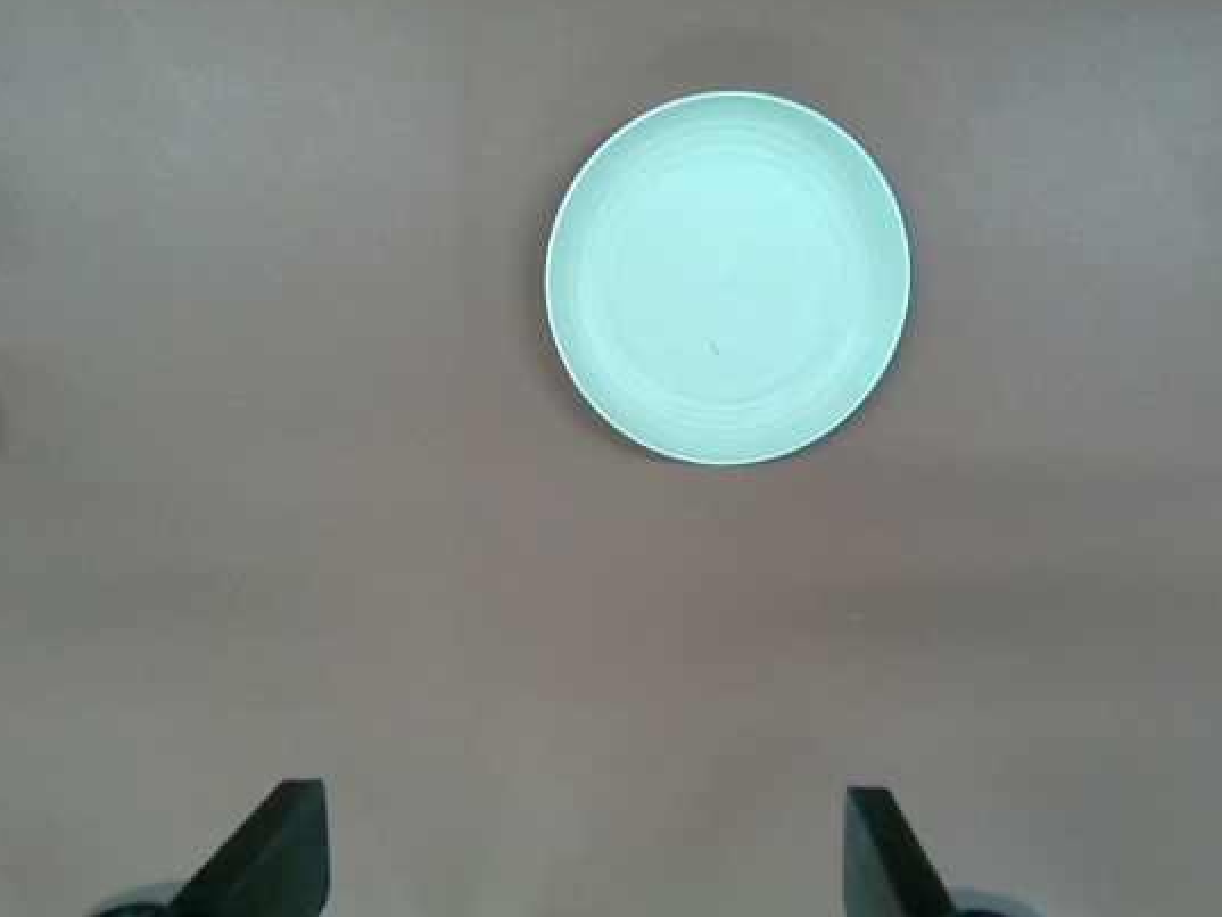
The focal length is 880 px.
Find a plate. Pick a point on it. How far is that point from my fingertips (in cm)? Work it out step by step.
Where the fingertips would meet: at (594, 806), depth ≈ 16.4 cm
Plate: at (729, 253), depth ≈ 55.5 cm
Forward = object depth - fingertip depth = 55.5 - 16.4 = 39.1 cm
Right of the fingertips ≈ 5.9 cm
Down from the fingertips ≈ -20.6 cm
Distance = √(forward² + right² + down²) = √(39.1² + 5.9² + (-20.6)²) = 44.6 cm
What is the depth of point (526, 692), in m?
0.632
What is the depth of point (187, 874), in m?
0.665
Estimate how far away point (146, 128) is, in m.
0.534
